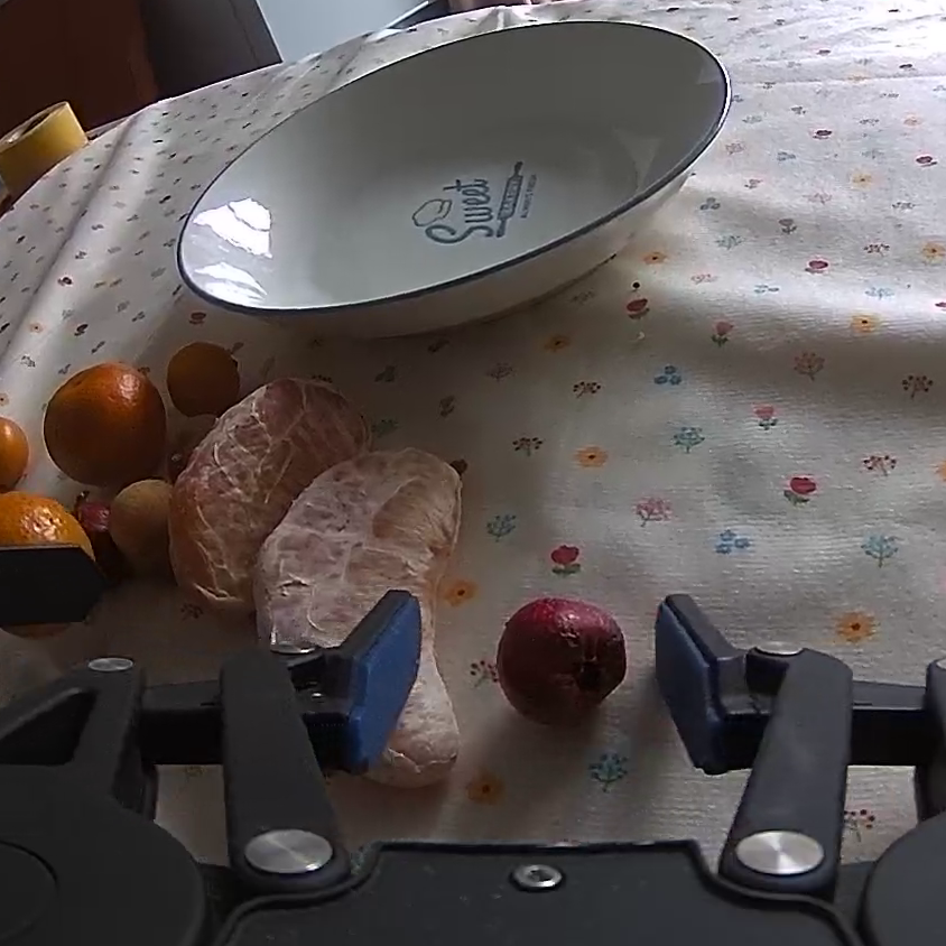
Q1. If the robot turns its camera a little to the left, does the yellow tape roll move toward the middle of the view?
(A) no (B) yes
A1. B

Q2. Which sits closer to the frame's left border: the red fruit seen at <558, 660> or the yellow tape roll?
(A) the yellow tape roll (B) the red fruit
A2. A

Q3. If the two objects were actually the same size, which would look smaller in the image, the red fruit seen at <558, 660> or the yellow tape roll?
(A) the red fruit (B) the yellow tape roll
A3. B

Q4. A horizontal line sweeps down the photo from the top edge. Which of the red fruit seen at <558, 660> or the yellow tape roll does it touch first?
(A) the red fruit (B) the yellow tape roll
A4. B

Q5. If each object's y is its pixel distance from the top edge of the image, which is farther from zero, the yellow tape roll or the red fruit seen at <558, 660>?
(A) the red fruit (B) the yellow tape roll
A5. A

